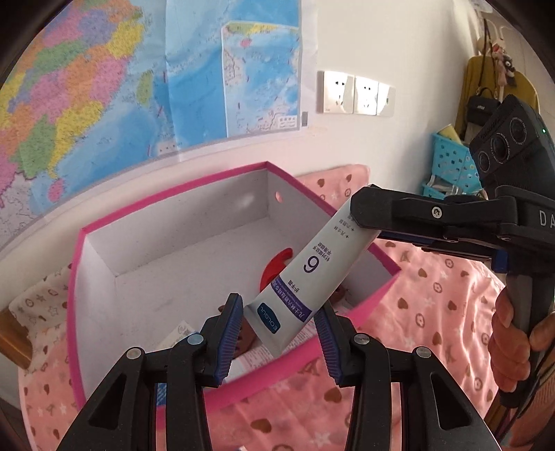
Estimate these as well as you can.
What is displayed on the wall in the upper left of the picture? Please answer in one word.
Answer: Map
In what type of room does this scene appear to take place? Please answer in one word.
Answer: Bedroom
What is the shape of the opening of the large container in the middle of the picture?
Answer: The opening of the container is rectangular.
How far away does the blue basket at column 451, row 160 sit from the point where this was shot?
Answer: About 0.543 m
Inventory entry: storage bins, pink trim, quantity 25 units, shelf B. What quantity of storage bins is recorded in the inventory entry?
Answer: The recorded quantity of storage bins is 25 units.
